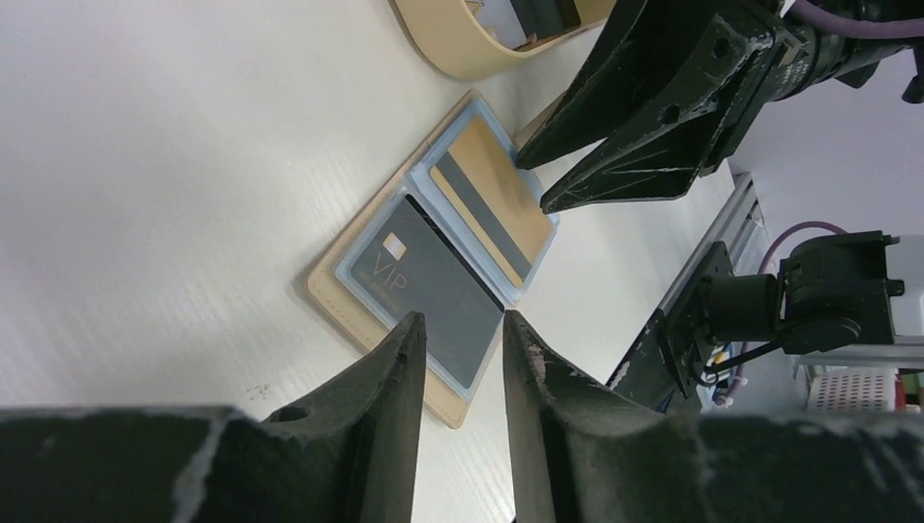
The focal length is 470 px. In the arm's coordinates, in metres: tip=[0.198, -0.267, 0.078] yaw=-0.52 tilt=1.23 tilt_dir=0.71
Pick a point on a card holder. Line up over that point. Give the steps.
Card holder: pixel (483, 217)
Where the gripper would land: (359, 332)
Gap right in the picture: about 0.069 m
Gap up in the picture: about 0.064 m
Picture right, in the arm's axes = (cos(yaw), sin(yaw)) = (cos(-0.52), sin(-0.52)) = (0.868, -0.497)
Picture up, in the arm's axes = (-sin(yaw), cos(yaw)) = (0.497, 0.868)
Move = gap right * picture right + gap up * picture up = 0.069 * (0.868, -0.497) + 0.064 * (0.497, 0.868) = (0.092, 0.021) m
Target = tip + move = (0.198, -0.267) + (0.092, 0.021) = (0.290, -0.246) m
Distance to move = sqrt(0.092^2 + 0.021^2) = 0.094 m
Lined up already (within 0.02 m)? 0.094 >= 0.02, so no
